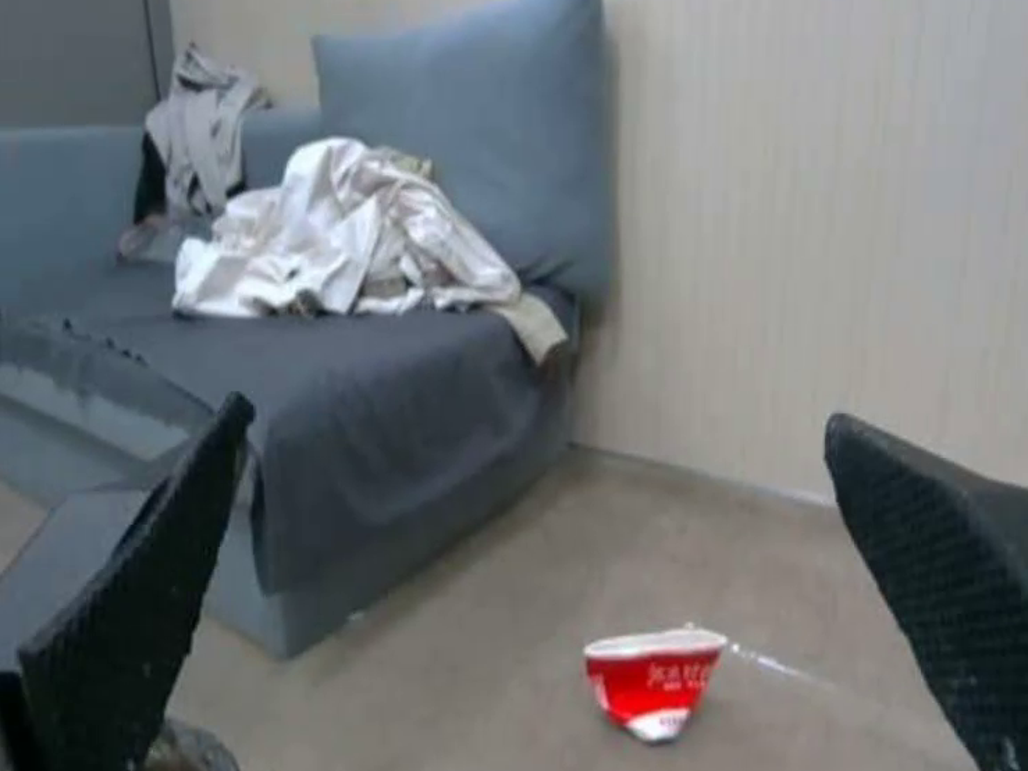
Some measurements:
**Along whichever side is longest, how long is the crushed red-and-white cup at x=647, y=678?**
About 12.6 centimeters.

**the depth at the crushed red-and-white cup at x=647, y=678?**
About 73.3 centimeters.

